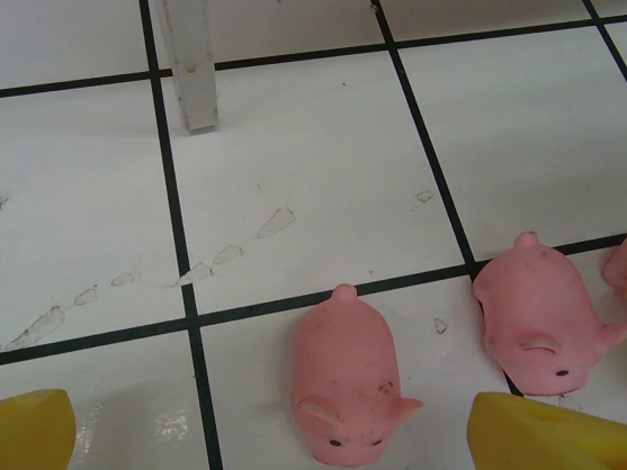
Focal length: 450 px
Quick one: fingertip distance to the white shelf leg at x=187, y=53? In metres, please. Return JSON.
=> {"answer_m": 0.101}
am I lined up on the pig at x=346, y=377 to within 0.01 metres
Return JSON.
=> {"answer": false}
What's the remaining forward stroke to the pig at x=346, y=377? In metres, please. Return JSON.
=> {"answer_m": 0.023}
